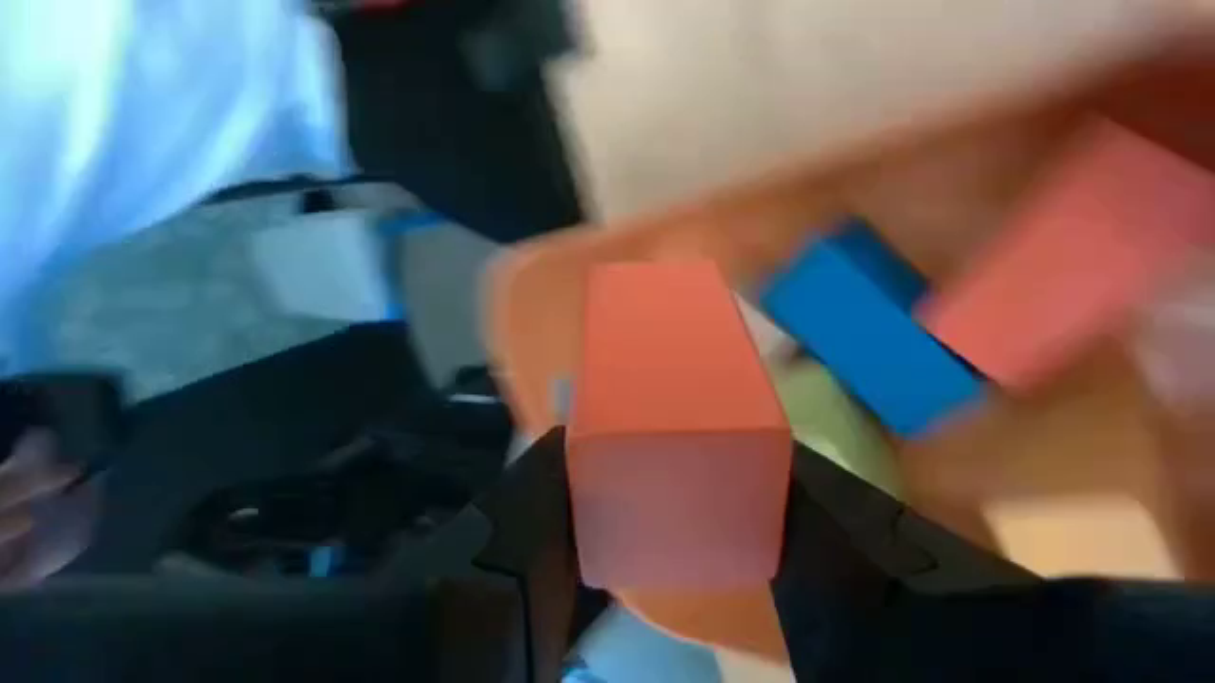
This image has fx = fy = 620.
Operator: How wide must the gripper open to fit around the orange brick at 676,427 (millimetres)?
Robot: About 28 millimetres
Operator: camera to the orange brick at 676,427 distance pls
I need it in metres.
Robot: About 0.080 metres
